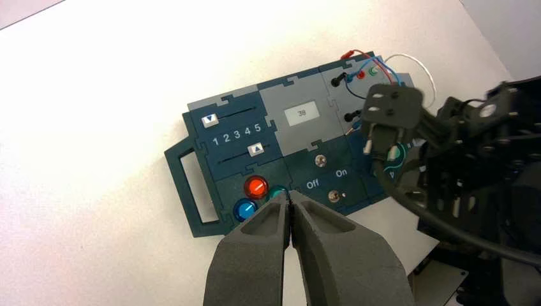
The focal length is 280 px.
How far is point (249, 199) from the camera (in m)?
0.36
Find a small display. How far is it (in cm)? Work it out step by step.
Position in the image: (301, 114)
Opposite edges: (286, 118), (317, 108)
Span in the image = √((317 - 286)² + (118 - 108)²) = 33 px
Physical span ≈ 4.8 cm
Depth = focal length × physical span / span in the image = 280 × 4.8 / 33 = 40.7 cm
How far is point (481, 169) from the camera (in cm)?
24.1
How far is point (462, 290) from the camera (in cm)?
57.1
